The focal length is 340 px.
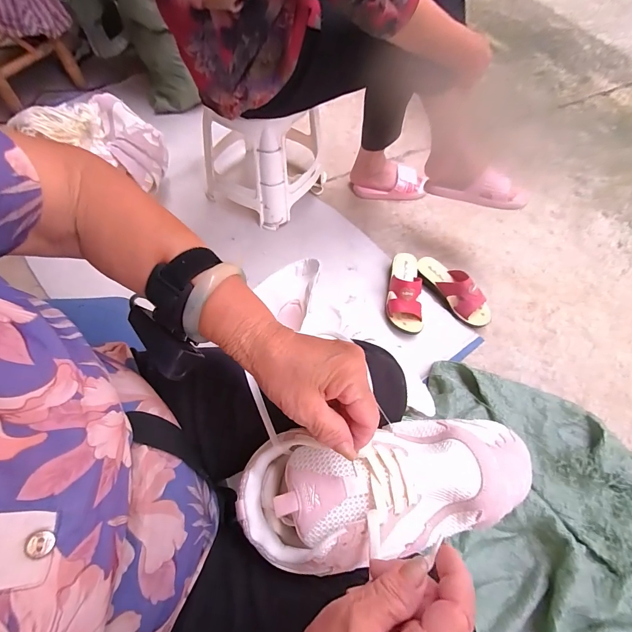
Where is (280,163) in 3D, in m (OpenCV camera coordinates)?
(-0.096, -0.373, 0.899)

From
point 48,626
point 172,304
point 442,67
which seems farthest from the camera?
point 442,67

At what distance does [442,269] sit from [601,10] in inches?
75.60

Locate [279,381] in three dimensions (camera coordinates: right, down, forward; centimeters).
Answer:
(-2.6, 4.5, 22.5)

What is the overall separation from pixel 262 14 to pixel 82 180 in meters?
0.567

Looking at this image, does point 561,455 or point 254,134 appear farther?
point 254,134

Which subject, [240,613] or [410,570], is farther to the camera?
[240,613]

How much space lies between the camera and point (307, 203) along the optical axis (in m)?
1.071

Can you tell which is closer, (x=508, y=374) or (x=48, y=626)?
(x=48, y=626)

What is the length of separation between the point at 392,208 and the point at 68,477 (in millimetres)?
1091

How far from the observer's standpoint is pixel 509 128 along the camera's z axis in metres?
1.454

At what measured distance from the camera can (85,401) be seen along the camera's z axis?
19.3 centimetres

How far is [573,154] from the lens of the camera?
4.324 ft

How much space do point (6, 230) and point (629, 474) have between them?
40.67 inches

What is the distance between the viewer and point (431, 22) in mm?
668

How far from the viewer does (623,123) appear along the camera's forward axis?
1438mm

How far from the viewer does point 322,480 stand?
0.883 ft

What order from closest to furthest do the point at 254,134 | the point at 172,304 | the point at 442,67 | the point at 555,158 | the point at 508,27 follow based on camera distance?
1. the point at 172,304
2. the point at 442,67
3. the point at 254,134
4. the point at 555,158
5. the point at 508,27

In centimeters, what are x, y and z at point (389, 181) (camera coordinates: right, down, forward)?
(20.5, -38.2, 108.4)

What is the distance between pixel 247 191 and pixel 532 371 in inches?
33.56

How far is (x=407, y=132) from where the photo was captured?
1227 millimetres

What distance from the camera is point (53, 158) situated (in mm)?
239

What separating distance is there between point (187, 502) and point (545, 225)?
1.221 metres
